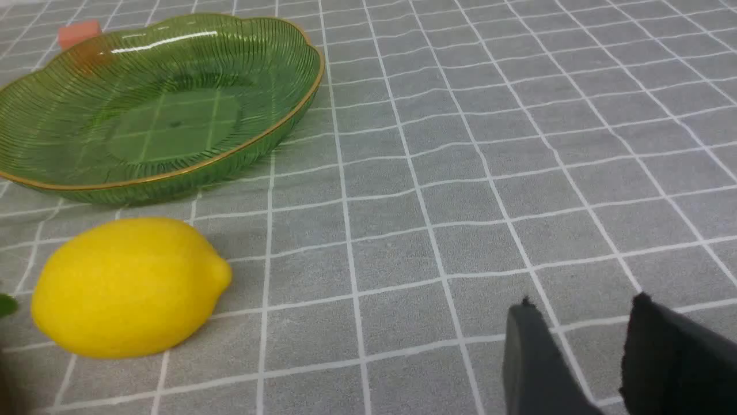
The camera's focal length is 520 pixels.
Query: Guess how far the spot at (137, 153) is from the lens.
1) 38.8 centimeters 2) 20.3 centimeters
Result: 1)
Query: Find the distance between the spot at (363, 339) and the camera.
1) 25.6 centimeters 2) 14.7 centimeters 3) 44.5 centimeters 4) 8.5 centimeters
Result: 1)
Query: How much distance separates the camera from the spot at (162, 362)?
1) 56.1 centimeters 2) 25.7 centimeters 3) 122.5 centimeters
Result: 2)
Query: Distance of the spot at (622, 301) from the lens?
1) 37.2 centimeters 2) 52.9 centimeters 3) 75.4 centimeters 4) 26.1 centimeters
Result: 4)
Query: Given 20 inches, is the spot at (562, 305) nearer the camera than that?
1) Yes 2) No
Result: 1)
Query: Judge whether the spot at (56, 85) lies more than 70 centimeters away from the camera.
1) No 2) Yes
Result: 1)
